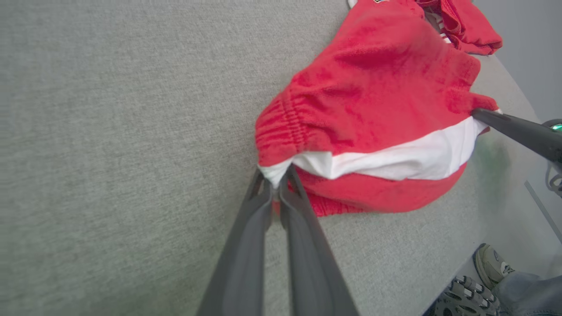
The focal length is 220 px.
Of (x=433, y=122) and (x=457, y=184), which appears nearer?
(x=433, y=122)

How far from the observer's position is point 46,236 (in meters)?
0.095

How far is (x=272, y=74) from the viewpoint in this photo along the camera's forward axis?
0.171 metres

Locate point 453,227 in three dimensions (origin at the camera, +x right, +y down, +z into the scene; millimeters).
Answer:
(158, 68, 192)

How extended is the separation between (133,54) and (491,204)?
0.360 m

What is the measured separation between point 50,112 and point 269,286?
0.155 m

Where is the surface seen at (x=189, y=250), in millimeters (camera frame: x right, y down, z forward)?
(-48, 52, 114)

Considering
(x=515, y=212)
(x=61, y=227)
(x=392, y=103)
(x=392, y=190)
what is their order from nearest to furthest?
1. (x=61, y=227)
2. (x=392, y=190)
3. (x=392, y=103)
4. (x=515, y=212)

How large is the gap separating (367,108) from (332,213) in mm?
74

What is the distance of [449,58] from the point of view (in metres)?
0.215

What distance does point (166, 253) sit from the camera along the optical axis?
11.0 cm

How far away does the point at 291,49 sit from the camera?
0.188 meters

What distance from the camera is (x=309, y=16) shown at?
217 mm

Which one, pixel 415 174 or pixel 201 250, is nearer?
pixel 201 250

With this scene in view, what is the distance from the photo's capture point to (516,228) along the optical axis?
232mm

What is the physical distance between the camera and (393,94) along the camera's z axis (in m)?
0.167

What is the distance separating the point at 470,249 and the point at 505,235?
0.240 feet
